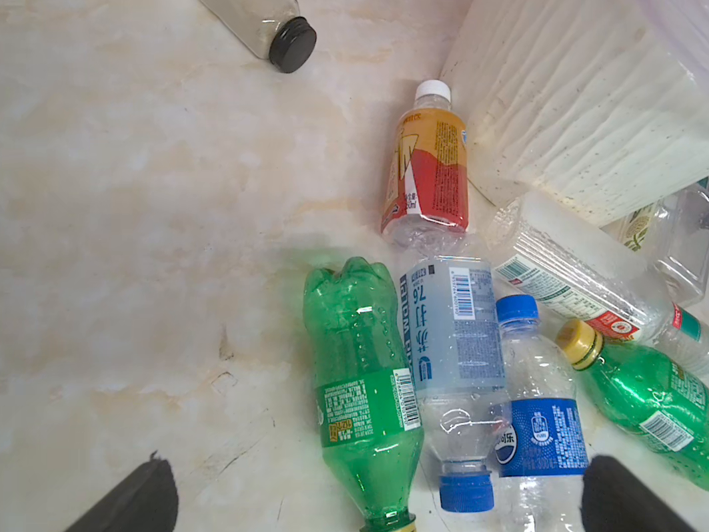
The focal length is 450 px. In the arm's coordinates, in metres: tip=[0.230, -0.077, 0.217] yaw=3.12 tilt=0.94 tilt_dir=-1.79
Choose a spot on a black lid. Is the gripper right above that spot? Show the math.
Black lid: at (293, 46)
Where the gripper would land: (286, 474)
Offset right in the image ~ -0.021 m
Offset up in the image ~ 0.287 m
Image right, in the arm's axes = (cos(yaw), sin(yaw)) = (cos(3.12), sin(3.12)) = (-1.000, 0.022)
Image up, in the arm's axes = (-sin(yaw), cos(yaw)) = (-0.022, -1.000)
Move = offset right * image right + offset up * image up = -0.021 * (-1.000, 0.022) + 0.287 * (-0.022, -1.000) = (0.015, -0.287) m
Goal = tip + move = (0.230, -0.077) + (0.015, -0.287) = (0.245, -0.364) m
Length of the move = sqrt(0.015**2 + (-0.287)**2) = 0.287 m
Lined up (within 0.02 m)? 0.287 >= 0.02, so no
